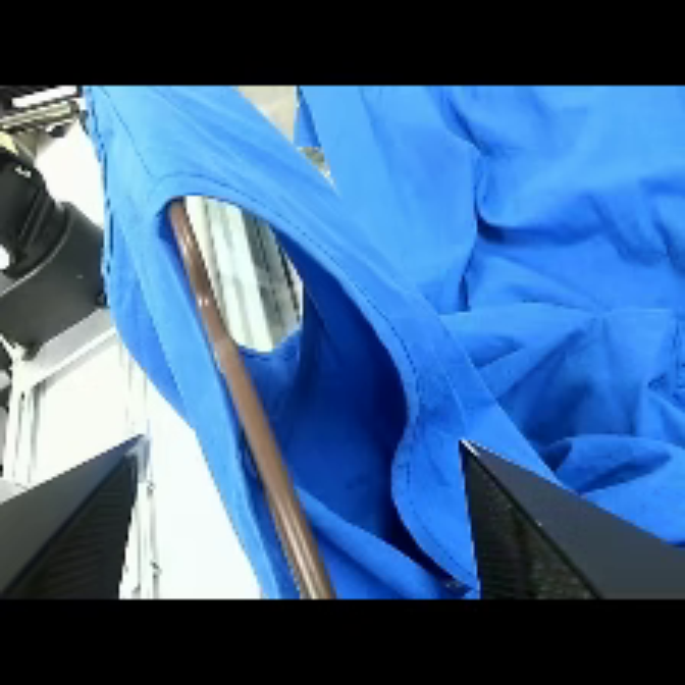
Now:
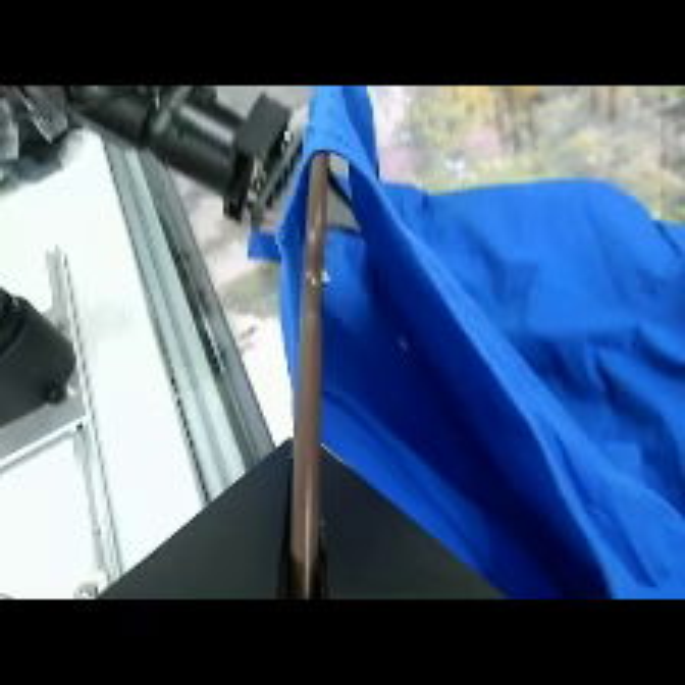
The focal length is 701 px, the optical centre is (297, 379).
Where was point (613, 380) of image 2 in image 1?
[673, 237]
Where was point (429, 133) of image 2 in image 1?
out of view
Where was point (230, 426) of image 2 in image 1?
[258, 320]
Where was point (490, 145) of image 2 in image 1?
out of view
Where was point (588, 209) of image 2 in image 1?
out of view
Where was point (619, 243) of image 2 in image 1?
out of view
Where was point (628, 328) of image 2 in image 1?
out of view
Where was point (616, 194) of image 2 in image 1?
out of view
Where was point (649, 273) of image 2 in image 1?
out of view
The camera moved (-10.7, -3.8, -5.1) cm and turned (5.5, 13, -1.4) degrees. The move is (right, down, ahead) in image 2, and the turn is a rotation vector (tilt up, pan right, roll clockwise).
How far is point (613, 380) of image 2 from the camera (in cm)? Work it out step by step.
Same point in image 1: (673, 237)
Lens distortion: small
Without the rotation = (673, 237) rotated by (-5.5, -13, 1.4) degrees = (486, 322)
Shift in x = 486 - 613 = -127 px
Pixels from centre = 486 - 297 = 189 px
Depth = (focal length * move right - pixels from centre * move ahead) / shift = (701 * (-10.7) - 189 * (-5.1)) / (-127) = (-7500.7 - (-963.9)) / (-127) = -6536.8 / (-127) = 51.5 cm
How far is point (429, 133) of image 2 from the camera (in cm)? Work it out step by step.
Same point in image 1: out of view, so can't triangulate
Depth ~ 75.5 cm
